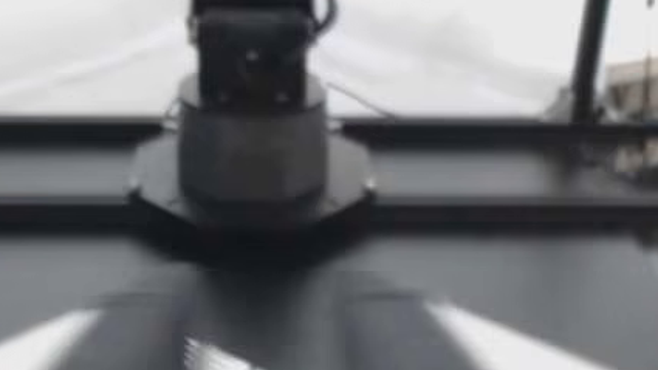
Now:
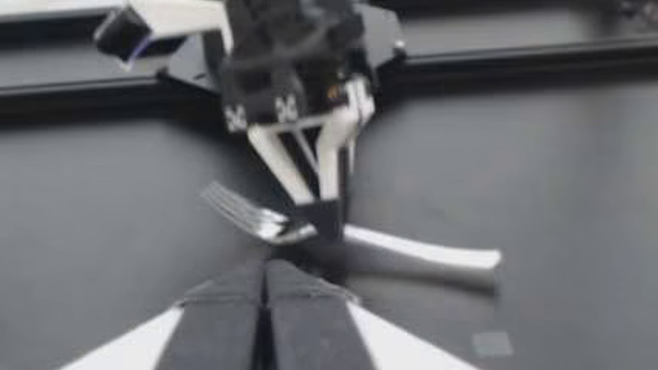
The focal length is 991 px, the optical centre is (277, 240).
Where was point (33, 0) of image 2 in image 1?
[10, 99]
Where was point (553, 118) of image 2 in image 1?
[513, 271]
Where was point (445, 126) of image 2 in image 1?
[407, 271]
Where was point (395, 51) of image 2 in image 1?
[364, 190]
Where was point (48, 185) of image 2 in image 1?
[10, 304]
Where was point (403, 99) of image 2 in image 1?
[368, 239]
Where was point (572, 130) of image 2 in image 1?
[531, 286]
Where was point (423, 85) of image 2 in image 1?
[389, 225]
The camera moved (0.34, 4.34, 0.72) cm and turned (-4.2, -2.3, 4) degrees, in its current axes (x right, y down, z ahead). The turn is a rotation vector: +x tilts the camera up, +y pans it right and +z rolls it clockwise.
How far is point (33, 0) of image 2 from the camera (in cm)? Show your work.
In image 1: (10, 99)
Lens distortion: small
With the camera's turn undone = (10, 99) rotated by (4.2, 2.3, -4) degrees = (37, 44)
Shift in y = 44 - 0 = 44 px
Pixels from centre = 44 - 240 = -196 px
Depth = (focal length · move down - pixels from centre · move ahead) / shift = (991 · 4.34 - (-196) · 0.72) / 44 = (4300.94 - (-141.12)) / 44 = 4442.06 / 44 = 101.0 cm
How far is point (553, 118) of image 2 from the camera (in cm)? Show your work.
In image 1: (513, 271)
Lens distortion: small
With the camera's turn undone = (513, 271) rotated by (4.2, 2.3, -4) degrees = (555, 180)
Shift in y = 180 - 118 = 62 px
Pixels from centre = 180 - 240 = -60 px
Depth = (focal length · move down - pixels from centre · move ahead) / shift = (991 · 4.34 - (-60) · 0.72) / 62 = (4300.94 - (-43.2)) / 62 = 4344.14 / 62 = 70.1 cm
